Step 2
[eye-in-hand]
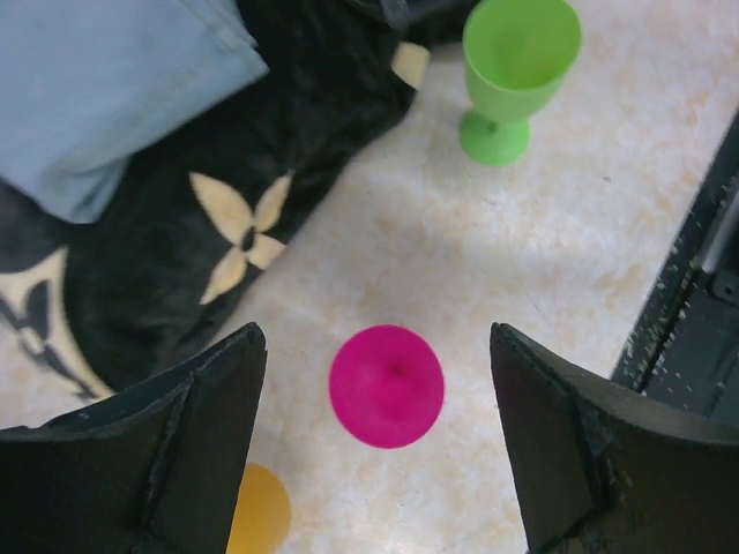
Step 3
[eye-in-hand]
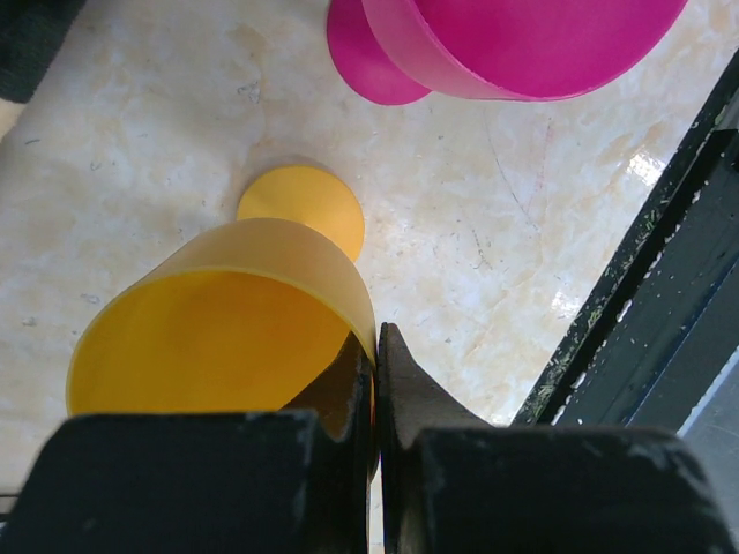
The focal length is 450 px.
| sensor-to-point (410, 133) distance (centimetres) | 27.1 |
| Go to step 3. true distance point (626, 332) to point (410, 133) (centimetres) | 23.0 |
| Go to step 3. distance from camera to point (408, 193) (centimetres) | 28.3 |
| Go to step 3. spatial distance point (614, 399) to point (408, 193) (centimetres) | 24.7 |
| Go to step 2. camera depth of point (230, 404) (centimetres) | 11.4 |
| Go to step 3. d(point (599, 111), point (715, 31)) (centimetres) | 8.7 |
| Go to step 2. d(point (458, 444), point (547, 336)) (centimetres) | 14.4 |
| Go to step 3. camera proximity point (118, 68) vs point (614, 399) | point (118, 68) |
